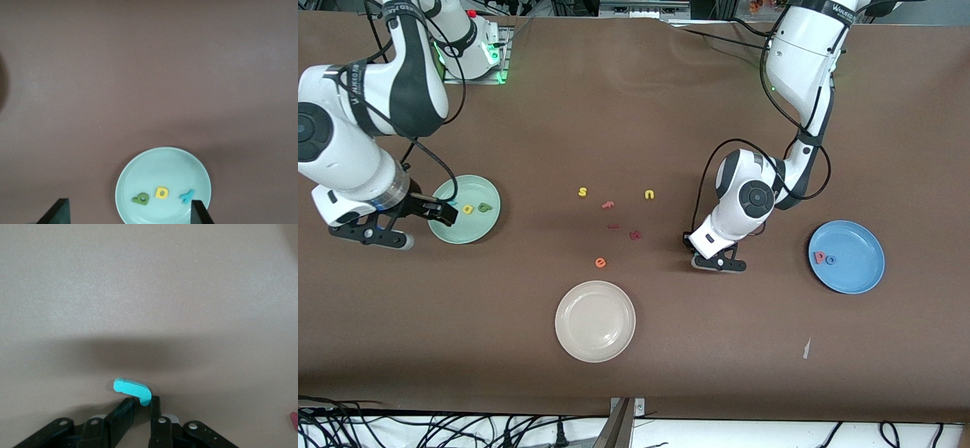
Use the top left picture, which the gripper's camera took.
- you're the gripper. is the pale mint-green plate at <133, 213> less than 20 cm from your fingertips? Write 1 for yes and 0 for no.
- 0
